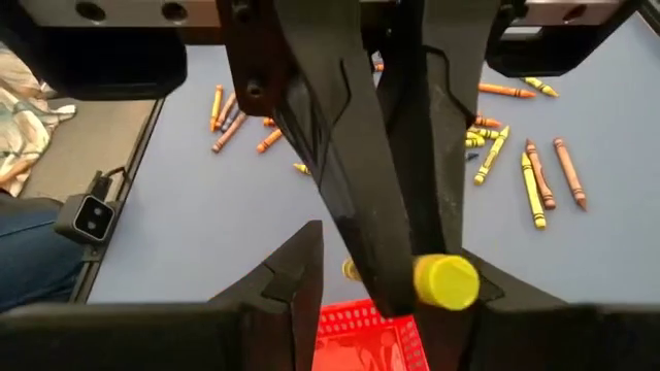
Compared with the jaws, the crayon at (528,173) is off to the right.
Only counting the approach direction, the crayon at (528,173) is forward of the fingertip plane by 24.8 cm.
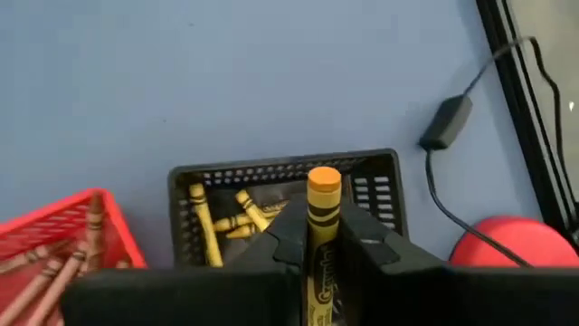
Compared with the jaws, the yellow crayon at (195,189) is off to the left.
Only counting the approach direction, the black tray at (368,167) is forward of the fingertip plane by 11.8 cm.
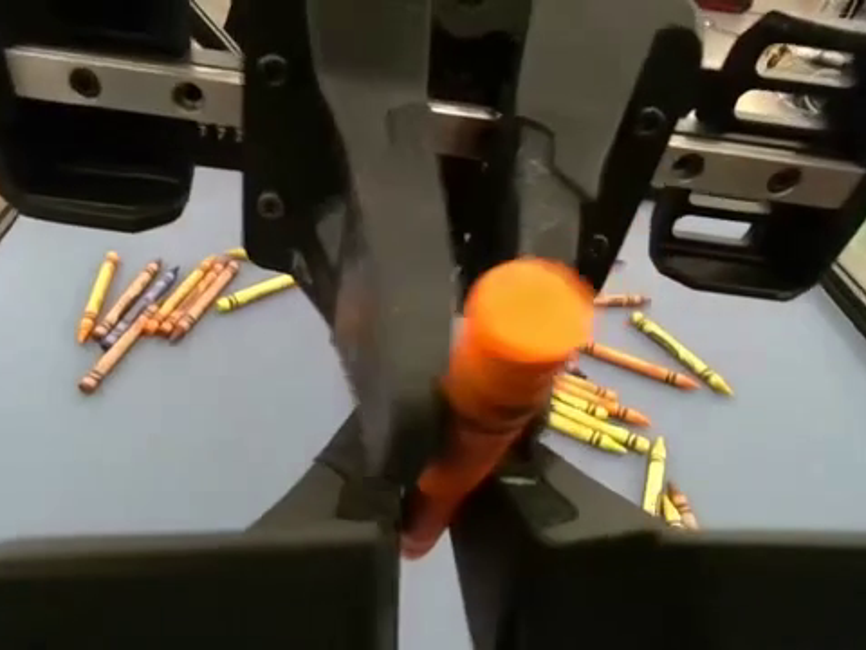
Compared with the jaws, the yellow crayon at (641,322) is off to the right.
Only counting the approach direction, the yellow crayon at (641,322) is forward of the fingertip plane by 34.6 cm.
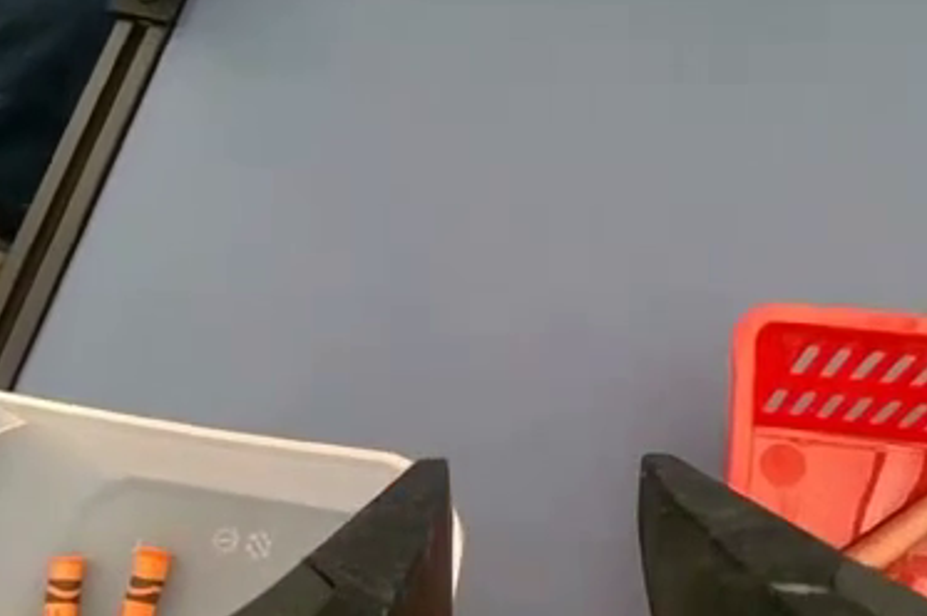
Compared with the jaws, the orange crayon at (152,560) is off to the left.
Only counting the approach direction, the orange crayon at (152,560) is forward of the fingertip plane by 9.2 cm.
